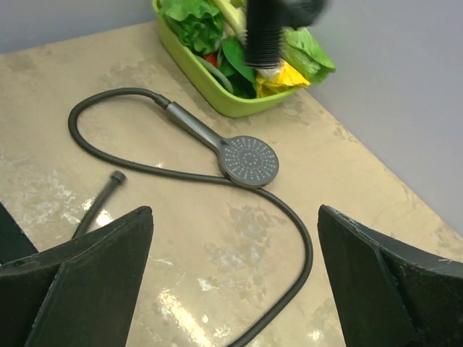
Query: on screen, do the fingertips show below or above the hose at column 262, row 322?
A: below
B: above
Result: B
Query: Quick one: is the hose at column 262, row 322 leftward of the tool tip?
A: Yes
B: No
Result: B
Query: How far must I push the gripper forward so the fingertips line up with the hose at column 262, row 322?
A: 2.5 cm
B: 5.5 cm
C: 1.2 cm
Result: A
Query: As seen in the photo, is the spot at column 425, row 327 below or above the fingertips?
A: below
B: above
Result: A
